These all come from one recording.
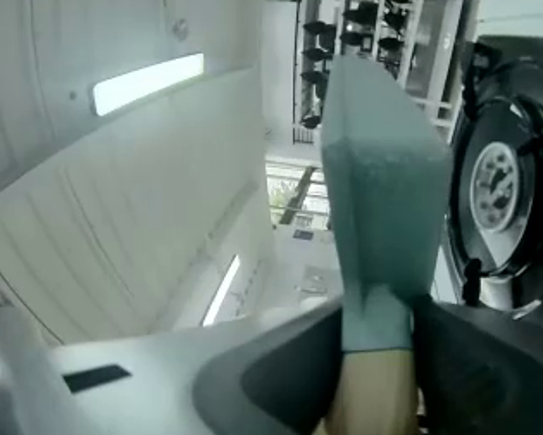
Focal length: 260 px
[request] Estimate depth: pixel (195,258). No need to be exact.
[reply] 12 feet
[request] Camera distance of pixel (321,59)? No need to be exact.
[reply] 9 feet
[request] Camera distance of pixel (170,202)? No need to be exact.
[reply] 10 feet
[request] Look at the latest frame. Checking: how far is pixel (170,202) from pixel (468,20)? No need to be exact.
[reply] 13 feet
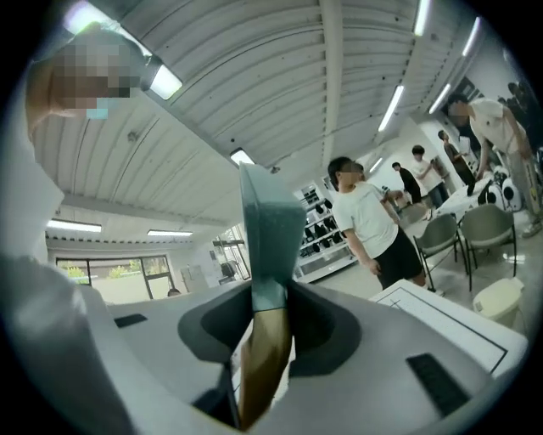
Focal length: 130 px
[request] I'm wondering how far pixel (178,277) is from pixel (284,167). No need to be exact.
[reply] 16 feet
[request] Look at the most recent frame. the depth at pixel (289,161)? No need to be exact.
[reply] 10 feet
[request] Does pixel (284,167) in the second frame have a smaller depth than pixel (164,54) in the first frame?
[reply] No
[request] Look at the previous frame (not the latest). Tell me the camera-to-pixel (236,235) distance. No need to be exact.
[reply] 14 feet
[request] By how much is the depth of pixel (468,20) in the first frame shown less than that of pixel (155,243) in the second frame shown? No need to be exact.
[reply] 5 feet
